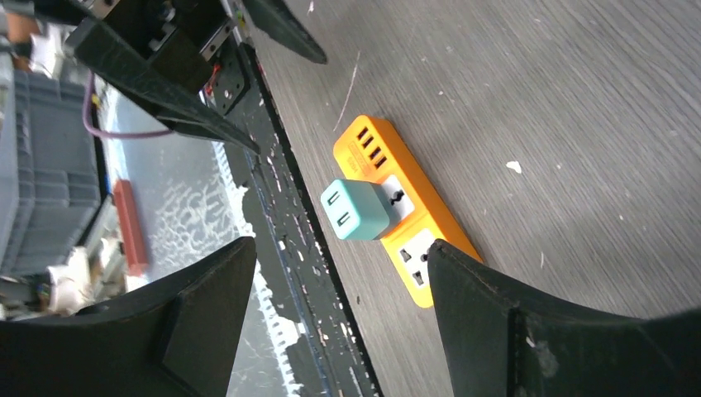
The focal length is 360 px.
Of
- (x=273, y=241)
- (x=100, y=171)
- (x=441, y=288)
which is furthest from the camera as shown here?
(x=100, y=171)

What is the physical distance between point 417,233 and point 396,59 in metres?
0.155

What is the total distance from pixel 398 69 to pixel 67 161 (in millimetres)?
1023

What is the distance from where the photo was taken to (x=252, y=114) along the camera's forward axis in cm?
45.9

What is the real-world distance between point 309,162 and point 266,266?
14.0 centimetres

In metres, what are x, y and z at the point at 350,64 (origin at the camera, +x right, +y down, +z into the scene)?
(0.004, -0.135, 0.347)

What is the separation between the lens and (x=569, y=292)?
0.728 feet

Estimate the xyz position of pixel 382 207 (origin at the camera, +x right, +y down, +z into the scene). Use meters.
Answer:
(0.026, 0.003, 0.263)

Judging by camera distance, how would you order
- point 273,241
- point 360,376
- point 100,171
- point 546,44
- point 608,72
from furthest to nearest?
1. point 100,171
2. point 273,241
3. point 360,376
4. point 546,44
5. point 608,72

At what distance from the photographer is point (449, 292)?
11.9cm

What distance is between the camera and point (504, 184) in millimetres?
249

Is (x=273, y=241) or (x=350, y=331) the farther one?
(x=273, y=241)

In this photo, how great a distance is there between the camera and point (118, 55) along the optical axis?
0.203 meters

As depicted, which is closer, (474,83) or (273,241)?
(474,83)

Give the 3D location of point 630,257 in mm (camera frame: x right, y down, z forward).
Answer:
(162, 31, 202)

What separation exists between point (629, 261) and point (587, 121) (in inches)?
3.38

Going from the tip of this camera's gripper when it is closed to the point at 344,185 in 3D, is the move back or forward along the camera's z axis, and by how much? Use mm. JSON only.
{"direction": "forward", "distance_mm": 100}

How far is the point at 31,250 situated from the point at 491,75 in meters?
1.271

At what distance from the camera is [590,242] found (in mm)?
214

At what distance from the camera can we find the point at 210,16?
0.899ft

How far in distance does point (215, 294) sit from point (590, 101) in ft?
0.768

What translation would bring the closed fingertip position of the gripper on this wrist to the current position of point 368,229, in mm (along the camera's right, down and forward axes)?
(18, 0, 100)

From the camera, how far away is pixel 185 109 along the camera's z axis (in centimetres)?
23.2

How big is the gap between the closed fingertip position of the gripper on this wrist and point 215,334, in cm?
6.0

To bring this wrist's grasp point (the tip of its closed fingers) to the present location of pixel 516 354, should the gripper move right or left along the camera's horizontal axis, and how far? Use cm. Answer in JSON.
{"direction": "right", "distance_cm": 3.8}

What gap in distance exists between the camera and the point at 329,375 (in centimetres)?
36.1

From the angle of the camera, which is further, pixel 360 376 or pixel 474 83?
pixel 360 376
